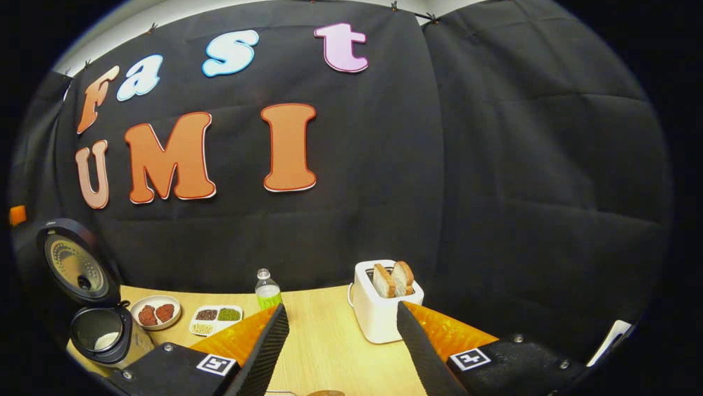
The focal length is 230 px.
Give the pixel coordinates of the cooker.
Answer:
[100,332]

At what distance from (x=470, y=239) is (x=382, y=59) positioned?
786 mm

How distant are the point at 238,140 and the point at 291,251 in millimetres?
441

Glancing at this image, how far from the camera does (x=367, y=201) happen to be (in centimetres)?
74.0

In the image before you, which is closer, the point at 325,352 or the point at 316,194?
the point at 325,352

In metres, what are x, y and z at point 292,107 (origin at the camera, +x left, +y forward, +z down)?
(0.177, 0.622, -0.317)

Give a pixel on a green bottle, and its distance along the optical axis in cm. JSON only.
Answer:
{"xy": [267, 292], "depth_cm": 44.9}

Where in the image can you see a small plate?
[156,313]

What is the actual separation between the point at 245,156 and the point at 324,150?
24.2 cm

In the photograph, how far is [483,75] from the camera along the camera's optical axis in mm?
563

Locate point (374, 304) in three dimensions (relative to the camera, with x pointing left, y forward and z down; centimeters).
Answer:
(-4.8, 38.9, 23.2)

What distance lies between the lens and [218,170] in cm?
59.5

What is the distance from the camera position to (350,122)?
0.680 m

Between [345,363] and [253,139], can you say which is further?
[253,139]

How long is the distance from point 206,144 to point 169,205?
10.22 inches

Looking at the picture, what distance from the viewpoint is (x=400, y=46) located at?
67.5cm

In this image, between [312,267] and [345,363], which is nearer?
[345,363]

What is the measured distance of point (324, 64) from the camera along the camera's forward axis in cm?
62.0

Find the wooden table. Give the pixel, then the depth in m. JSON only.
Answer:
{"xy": [336, 356], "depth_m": 0.376}

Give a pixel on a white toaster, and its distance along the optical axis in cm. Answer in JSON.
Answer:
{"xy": [383, 304], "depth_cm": 38.3}

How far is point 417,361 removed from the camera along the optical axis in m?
0.086

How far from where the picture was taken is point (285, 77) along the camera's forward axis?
1.957 ft
